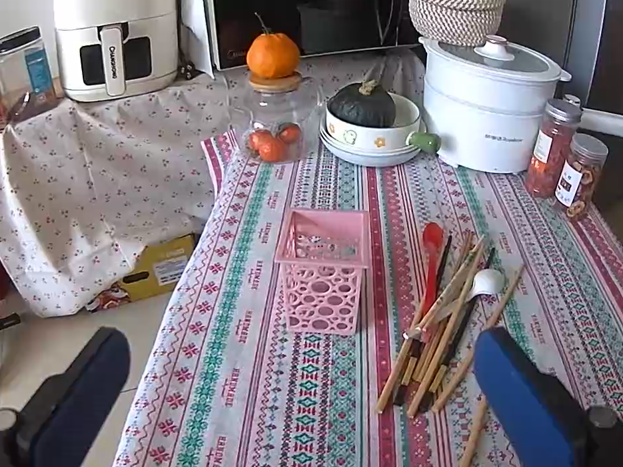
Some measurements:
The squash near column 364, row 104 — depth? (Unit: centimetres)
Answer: 58.6 cm.
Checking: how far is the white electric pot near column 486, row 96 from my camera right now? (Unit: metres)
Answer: 0.517 m.
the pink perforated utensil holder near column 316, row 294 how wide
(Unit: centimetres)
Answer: 6.9 cm.
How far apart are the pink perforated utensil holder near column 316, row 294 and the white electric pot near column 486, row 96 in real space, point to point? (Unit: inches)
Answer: 14.9 in.
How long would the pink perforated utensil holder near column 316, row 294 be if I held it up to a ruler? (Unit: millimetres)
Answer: 117 mm.
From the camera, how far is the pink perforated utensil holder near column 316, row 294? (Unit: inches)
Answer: 13.9 in.
